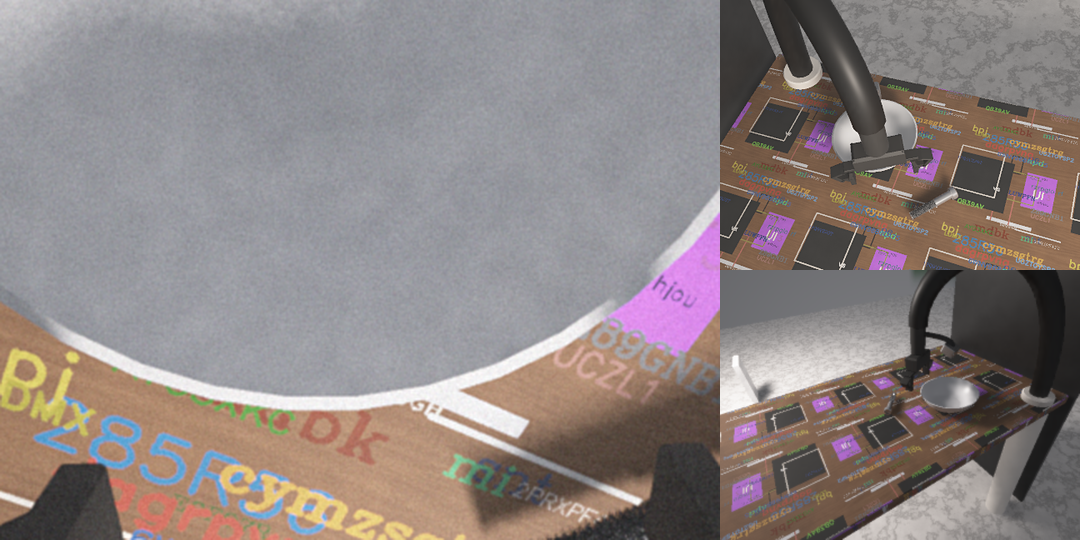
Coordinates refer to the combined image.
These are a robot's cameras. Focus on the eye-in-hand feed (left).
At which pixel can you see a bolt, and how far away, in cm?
(624, 530), 19.3 cm

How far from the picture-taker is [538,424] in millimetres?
197

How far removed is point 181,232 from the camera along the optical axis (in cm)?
15.4

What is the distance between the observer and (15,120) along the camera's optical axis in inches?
5.56

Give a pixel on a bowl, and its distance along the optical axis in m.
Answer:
(313, 100), 0.161 m

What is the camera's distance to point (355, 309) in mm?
152

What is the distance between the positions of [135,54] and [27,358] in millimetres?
89

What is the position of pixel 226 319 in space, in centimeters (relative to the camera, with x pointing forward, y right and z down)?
(14.8, -2.9, 1.1)

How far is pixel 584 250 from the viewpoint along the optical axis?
0.140 metres

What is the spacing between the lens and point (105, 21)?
152 millimetres

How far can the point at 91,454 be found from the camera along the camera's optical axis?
0.652 ft

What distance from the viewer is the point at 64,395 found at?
0.192 metres

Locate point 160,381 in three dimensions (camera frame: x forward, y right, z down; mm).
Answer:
(136, -40, 23)
